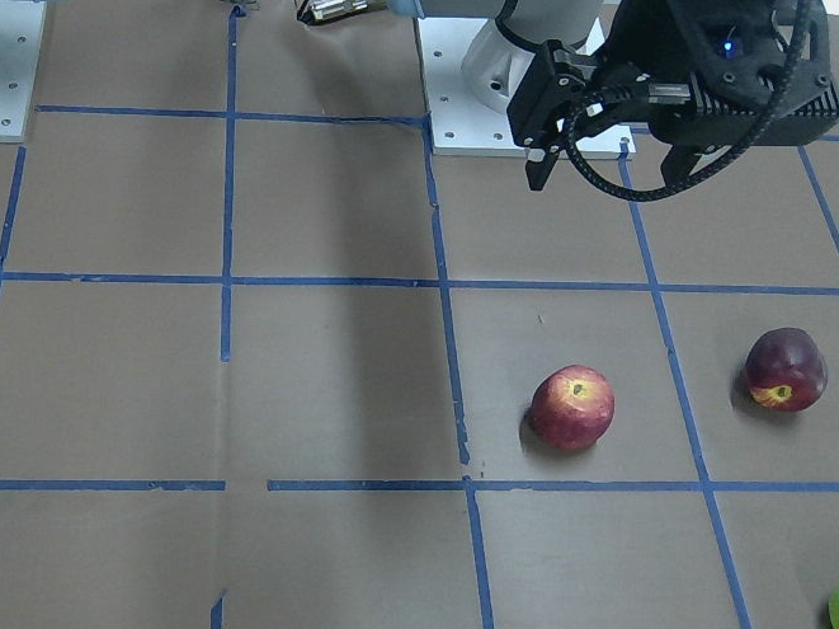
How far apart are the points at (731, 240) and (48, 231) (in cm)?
78.8
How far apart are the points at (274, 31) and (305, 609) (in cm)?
75.1
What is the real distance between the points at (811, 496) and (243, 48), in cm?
83.7
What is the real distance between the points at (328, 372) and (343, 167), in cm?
27.7
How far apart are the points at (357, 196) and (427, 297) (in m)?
0.157
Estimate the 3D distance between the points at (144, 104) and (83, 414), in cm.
42.2
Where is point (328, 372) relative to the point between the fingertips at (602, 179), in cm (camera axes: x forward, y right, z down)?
33.8, -16.7, 13.4
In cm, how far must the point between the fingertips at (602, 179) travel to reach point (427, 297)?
40.2
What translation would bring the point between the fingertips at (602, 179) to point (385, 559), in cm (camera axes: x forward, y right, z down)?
24.5, -11.7, 30.6
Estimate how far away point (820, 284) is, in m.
1.000
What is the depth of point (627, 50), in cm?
47.0
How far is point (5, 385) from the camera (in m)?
0.897
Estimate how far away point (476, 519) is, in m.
0.850
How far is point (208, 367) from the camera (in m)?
0.911
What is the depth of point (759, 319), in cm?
98.4
